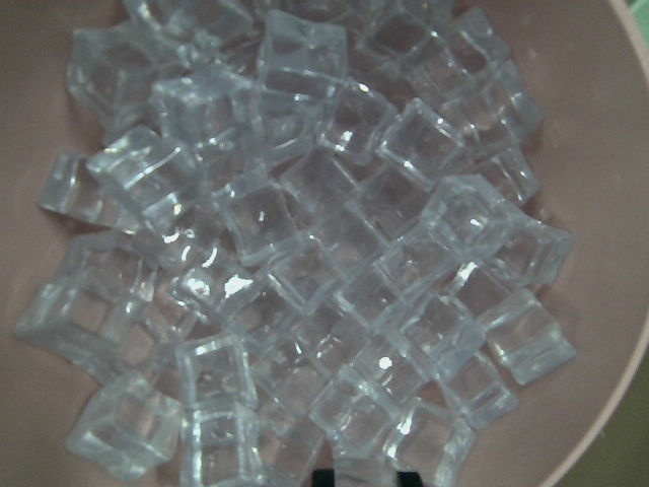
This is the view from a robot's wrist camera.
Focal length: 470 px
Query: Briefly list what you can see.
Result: Clear cubes, a pinkish round container, dark gripper tips
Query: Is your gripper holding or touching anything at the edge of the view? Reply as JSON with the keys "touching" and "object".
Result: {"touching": true, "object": "clear cube"}
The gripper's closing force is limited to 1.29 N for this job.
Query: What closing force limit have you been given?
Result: 1.29 N
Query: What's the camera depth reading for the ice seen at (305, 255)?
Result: 6.3 in
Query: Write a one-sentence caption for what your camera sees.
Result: A pinkish round container holds a pile of clear, ice-like cubes.
